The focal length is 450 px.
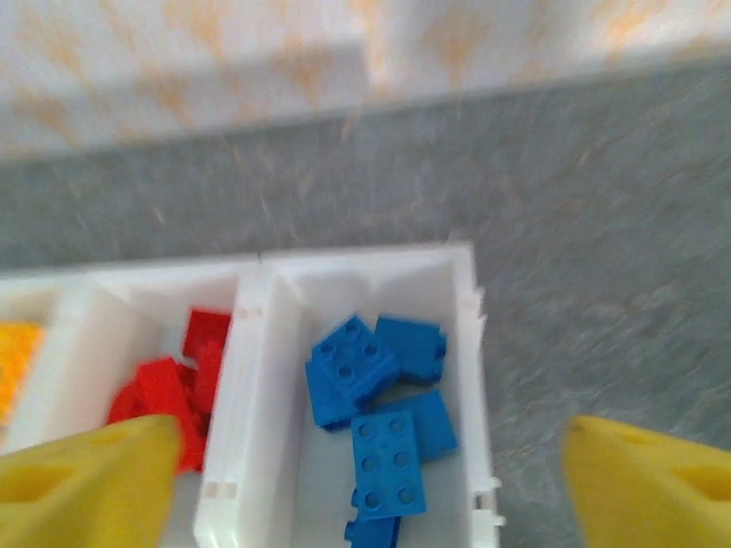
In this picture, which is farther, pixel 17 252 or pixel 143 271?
pixel 17 252

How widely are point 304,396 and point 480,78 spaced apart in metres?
0.325

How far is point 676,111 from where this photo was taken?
0.358 meters

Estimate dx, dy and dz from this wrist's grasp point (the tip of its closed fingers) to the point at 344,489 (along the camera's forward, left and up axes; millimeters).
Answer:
(171, 16, -95)

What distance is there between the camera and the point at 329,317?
306 mm

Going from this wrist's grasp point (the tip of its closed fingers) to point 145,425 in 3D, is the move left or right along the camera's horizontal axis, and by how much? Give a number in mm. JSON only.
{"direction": "left", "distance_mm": 43}

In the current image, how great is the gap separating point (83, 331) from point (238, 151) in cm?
22.6

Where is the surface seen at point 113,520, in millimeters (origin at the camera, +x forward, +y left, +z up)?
(73, 42, -41)

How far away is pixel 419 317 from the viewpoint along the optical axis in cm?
29.2

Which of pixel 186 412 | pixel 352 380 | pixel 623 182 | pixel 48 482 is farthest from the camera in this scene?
pixel 623 182

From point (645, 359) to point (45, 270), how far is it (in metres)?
0.482

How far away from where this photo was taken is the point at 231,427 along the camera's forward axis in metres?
0.216

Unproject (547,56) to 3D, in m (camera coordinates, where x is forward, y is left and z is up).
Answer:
(0.404, -0.162, 0.195)

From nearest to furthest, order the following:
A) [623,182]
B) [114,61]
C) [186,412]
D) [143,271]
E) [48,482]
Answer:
1. [48,482]
2. [186,412]
3. [143,271]
4. [623,182]
5. [114,61]

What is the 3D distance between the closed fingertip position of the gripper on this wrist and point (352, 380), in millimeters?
133

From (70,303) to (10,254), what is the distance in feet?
0.701

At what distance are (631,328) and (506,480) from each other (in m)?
0.124

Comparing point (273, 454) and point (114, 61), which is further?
point (114, 61)

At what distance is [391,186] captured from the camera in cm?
37.2

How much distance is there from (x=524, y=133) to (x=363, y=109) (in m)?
0.150

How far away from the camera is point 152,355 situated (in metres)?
0.325

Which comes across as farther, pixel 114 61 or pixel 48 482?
pixel 114 61

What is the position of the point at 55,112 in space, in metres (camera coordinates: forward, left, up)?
(0.466, 0.332, 0.166)

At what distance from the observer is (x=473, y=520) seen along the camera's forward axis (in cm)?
18.0

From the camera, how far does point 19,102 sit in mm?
454

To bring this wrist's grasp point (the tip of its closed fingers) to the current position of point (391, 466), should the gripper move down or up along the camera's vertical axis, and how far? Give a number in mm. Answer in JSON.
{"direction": "down", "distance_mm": 64}

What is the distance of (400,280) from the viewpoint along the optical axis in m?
0.256
